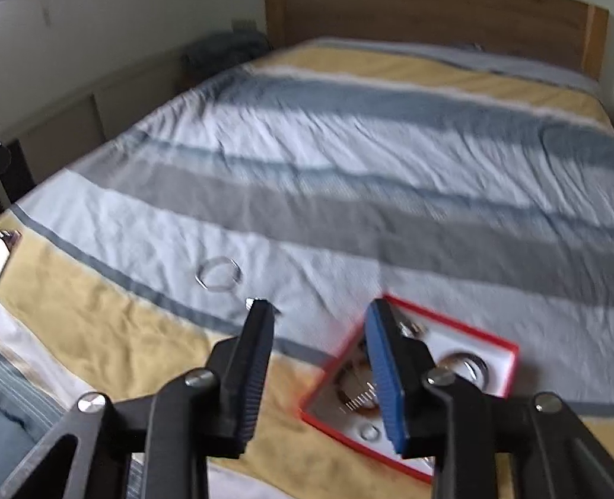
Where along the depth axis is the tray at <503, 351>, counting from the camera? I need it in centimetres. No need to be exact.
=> 41 cm
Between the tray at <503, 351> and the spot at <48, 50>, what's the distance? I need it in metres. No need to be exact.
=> 1.77 m
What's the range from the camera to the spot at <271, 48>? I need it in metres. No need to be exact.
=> 1.85 m
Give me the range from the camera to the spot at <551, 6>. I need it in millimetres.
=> 1139 mm
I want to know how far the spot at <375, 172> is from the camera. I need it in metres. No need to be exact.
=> 0.77 m
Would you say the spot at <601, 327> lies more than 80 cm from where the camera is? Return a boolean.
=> false
